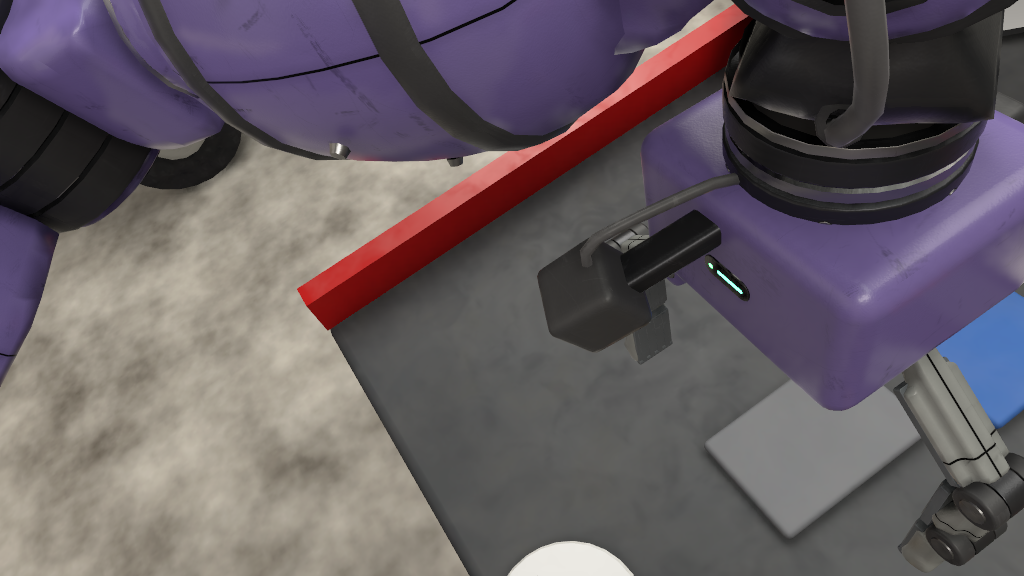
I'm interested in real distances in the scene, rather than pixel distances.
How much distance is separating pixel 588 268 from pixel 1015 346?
0.412m

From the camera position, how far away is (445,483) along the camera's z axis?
21.03 inches

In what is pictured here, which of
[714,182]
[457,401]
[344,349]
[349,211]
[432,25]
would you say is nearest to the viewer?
[432,25]

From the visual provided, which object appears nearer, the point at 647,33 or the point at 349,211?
the point at 647,33

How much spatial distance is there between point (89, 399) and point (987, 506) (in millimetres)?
2154

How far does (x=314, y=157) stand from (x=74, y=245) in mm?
2511

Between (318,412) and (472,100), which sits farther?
(318,412)

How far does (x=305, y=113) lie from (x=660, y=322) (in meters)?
0.210

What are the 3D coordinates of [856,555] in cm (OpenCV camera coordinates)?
(20.7, 16.1, 43.9)

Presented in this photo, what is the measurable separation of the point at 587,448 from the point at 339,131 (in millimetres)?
377

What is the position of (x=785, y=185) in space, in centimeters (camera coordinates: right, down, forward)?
(6.9, -2.6, 18.4)

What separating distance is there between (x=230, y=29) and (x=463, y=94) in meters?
0.059

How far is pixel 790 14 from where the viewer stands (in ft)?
0.471

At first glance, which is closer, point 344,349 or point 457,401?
point 457,401

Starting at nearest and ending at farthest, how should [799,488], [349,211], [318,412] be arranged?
[799,488] → [318,412] → [349,211]

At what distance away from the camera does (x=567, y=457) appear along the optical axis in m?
0.521

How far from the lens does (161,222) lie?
230.2 cm

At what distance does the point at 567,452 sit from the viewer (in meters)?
0.524

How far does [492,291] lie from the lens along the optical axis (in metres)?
0.625

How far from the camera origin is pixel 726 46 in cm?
69.3

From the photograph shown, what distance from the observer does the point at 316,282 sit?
0.628 m

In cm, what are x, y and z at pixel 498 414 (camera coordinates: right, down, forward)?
(-1.0, 9.6, 55.5)

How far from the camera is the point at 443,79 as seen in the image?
0.165 metres
